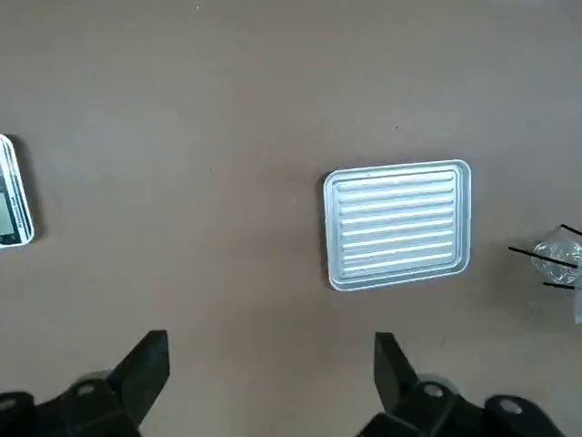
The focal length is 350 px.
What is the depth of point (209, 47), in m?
0.488
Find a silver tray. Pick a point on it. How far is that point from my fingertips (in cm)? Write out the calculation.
Where the fingertips would meet: at (273, 338), depth ≈ 15.6 cm
Silver tray: at (398, 218), depth ≈ 58.6 cm
Forward = object depth − fingertip depth = 58.6 − 15.6 = 43.0 cm
Right of the fingertips ≈ 18.5 cm
Down from the fingertips ≈ -5.8 cm
Total distance = √(forward² + right² + down²) = √(43.0² + 18.5² + (-5.8)²) = 47.2 cm
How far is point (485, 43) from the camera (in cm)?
56.2
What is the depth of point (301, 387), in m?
0.612
